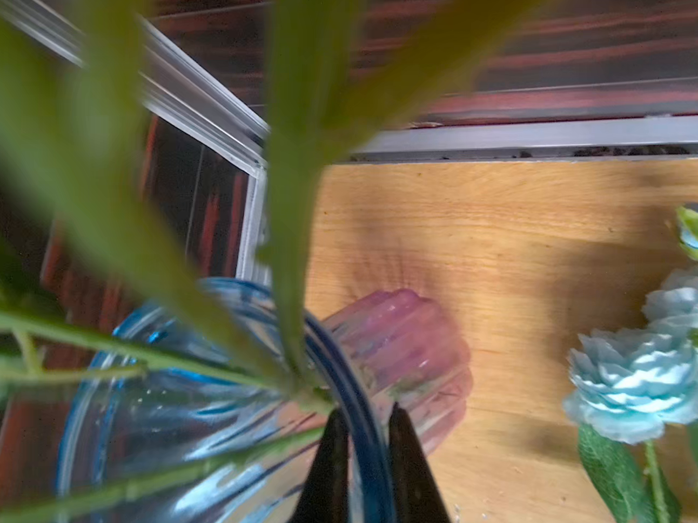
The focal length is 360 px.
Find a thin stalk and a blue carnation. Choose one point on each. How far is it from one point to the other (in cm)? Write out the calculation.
Thin stalk: at (650, 446), depth ≈ 19.8 cm
Blue carnation: at (639, 380), depth ≈ 19.0 cm
Offset in the image plane ≈ 3.8 cm
Depth offset = 19.8 - 19.0 = 0.8 cm
Distance = sqrt(offset in the image plane^2 + depth offset^2) = sqrt(3.8^2 + 0.8^2) = 3.9 cm
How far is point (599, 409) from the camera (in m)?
0.200
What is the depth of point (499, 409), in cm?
26.2
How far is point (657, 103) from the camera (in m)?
0.260
